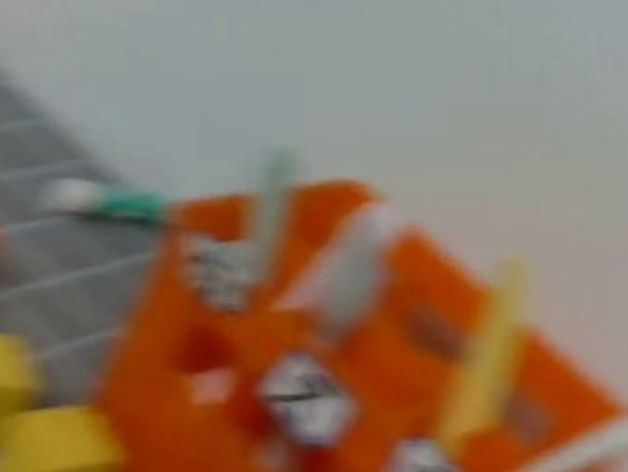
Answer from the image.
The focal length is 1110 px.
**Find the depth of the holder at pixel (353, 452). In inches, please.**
17.1 in

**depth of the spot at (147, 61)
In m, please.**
0.734 m

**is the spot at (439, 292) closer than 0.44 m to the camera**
no

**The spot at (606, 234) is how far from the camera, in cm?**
55.5 cm

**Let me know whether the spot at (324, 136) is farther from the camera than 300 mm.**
yes

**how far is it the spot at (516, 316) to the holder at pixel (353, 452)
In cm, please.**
9.2 cm

